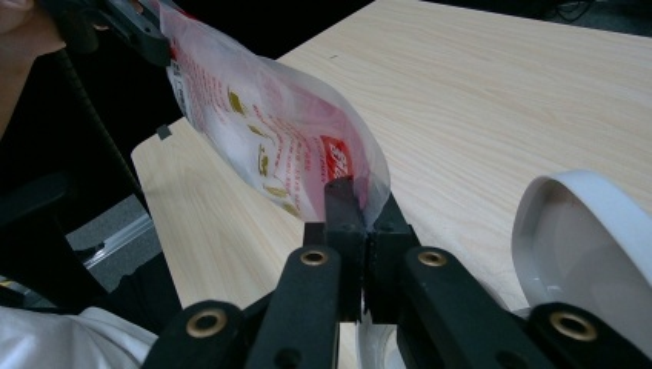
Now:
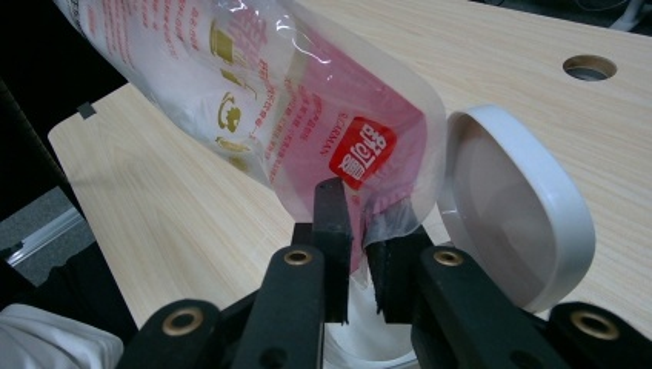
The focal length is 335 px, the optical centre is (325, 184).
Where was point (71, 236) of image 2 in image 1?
[143, 240]
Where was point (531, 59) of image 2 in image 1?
[622, 85]
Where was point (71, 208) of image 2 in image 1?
[144, 214]
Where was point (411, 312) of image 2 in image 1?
on the gripper
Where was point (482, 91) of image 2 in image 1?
[560, 122]
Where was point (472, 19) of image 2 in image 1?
[550, 41]
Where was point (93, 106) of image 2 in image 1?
[169, 128]
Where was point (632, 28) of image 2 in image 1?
out of view
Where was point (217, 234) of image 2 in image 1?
[272, 259]
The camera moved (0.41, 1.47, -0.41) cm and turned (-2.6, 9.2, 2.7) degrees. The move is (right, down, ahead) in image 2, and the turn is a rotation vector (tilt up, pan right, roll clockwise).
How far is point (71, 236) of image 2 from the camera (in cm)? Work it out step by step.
In image 1: (143, 240)
Lens distortion: small
Without the rotation = (143, 240) rotated by (2.6, -9.2, -2.7) degrees = (71, 240)
Parallax in y = 240 - 236 = 4 px, too small to triangulate
Depth: about 119.2 cm
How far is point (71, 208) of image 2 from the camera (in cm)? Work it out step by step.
In image 1: (144, 214)
Lens distortion: small
Without the rotation = (144, 214) rotated by (2.6, -9.2, -2.7) degrees = (70, 212)
Parallax in y = 212 - 208 = 4 px, too small to triangulate
Depth: about 125.9 cm
